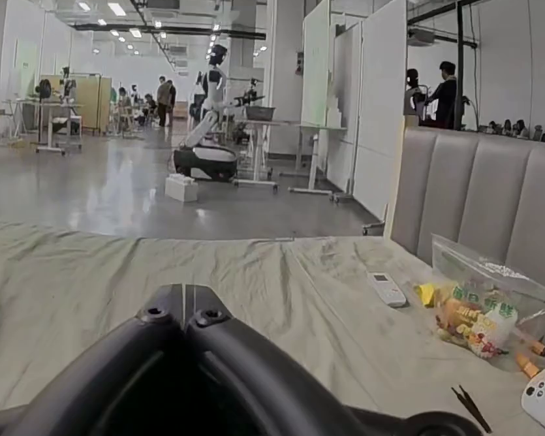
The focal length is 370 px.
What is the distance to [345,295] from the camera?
2.619 ft

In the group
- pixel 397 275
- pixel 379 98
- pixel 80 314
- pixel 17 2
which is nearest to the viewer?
pixel 80 314

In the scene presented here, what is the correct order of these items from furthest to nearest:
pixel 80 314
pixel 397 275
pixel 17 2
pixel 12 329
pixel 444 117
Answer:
pixel 17 2 → pixel 444 117 → pixel 397 275 → pixel 80 314 → pixel 12 329

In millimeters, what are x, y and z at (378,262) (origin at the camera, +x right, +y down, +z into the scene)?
(281, 124, 975)

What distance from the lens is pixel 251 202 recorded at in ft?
11.394

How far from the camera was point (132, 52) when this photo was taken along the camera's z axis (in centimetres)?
631.0

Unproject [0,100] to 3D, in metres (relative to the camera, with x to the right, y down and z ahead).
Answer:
(-4.945, -1.975, 5.253)

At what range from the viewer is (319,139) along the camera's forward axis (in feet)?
14.618

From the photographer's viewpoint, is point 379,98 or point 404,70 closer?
point 404,70

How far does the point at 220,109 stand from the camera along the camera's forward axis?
388.7 centimetres

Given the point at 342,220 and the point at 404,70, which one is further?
the point at 342,220

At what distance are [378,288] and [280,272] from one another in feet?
0.755

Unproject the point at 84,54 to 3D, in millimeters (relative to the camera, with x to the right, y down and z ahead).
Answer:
(-3658, -3155, 6091)

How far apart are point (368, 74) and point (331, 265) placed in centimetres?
269.0

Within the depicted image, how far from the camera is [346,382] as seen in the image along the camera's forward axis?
52.9 centimetres

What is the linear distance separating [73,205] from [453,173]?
109.19 inches

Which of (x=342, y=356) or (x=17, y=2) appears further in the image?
(x=17, y=2)

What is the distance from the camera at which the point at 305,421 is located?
0.064 meters

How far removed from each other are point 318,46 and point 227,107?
132.0cm

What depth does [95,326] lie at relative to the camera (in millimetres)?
562

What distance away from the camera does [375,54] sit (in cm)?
294.0

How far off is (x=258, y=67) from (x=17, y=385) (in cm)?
697.7

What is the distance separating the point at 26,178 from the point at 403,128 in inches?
146.51
